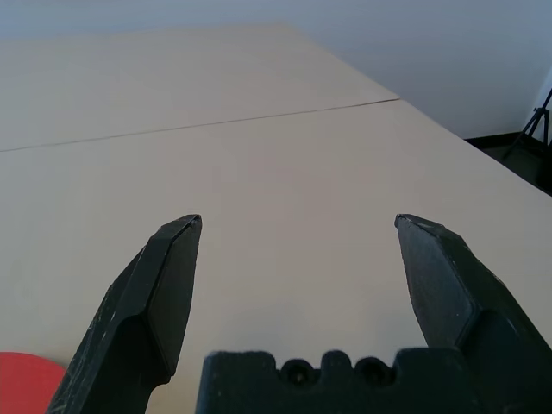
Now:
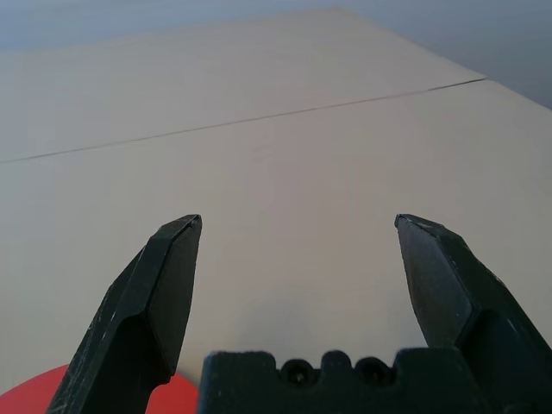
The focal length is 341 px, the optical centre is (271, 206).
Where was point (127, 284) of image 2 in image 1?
on the gripper
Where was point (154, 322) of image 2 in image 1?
on the gripper
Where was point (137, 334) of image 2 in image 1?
on the gripper
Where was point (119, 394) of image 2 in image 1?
on the gripper
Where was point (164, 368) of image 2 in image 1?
on the gripper
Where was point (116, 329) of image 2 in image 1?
on the gripper
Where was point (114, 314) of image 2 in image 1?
on the gripper
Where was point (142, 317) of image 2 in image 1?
on the gripper
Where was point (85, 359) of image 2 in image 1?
on the gripper
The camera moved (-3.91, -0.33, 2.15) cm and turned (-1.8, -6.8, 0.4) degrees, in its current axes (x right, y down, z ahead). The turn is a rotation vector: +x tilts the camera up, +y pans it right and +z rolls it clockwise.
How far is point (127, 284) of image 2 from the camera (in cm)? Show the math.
Same point in image 1: it moves with the camera, so can't triangulate
Estimated depth ≈ 8.2 cm
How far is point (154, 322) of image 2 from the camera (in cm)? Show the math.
Same point in image 1: it moves with the camera, so can't triangulate
Estimated depth ≈ 7.9 cm
